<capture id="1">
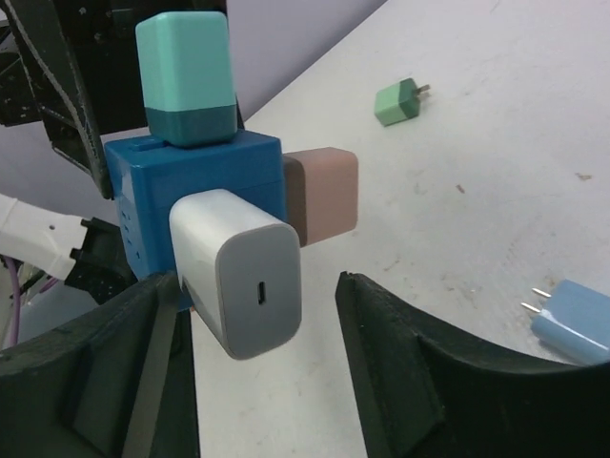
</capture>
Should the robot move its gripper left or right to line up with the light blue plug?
Right.

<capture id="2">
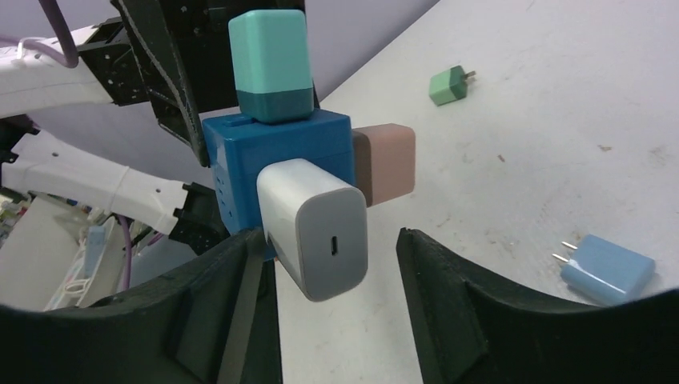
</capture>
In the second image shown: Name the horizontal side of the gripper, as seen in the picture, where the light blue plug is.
Right.

